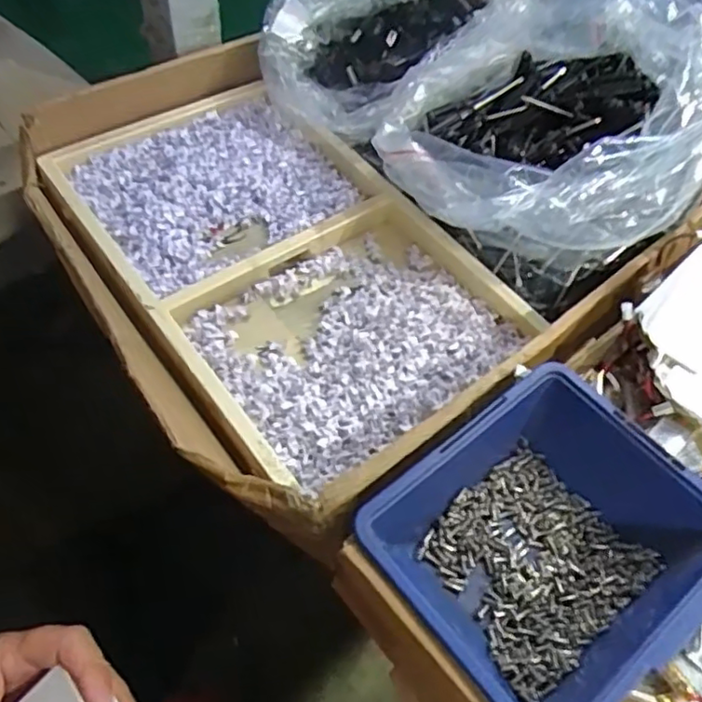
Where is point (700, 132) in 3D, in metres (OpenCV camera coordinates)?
(0.187, -0.117, 0.342)

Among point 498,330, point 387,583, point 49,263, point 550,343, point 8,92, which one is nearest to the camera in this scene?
point 387,583

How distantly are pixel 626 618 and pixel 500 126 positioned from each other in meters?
0.316

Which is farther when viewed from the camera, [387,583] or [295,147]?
[295,147]

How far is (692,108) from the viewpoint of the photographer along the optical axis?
349mm

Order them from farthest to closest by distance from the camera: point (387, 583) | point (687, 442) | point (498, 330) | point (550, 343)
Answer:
point (498, 330) → point (550, 343) → point (687, 442) → point (387, 583)

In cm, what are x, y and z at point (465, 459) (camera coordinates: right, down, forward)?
(5.6, 5.4, 31.7)

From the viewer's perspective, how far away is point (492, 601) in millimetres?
311

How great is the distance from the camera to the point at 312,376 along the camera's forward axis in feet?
1.245

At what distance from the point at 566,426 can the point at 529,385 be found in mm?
43

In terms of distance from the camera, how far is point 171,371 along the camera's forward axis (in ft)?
1.203

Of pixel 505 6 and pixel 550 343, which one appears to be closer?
pixel 550 343

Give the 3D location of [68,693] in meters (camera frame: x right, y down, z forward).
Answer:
(-0.142, 0.172, 0.323)

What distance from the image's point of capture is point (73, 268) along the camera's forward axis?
1.287 ft

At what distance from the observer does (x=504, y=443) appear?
13.34 inches

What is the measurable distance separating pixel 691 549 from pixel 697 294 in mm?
133

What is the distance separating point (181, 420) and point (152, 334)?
0.208 feet

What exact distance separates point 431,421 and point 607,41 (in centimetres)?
27.8

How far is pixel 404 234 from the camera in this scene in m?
0.451

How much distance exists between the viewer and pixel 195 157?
17.86 inches

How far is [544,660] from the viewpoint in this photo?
0.287m

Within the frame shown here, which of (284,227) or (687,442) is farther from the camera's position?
(284,227)

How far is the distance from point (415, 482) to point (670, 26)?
0.299m
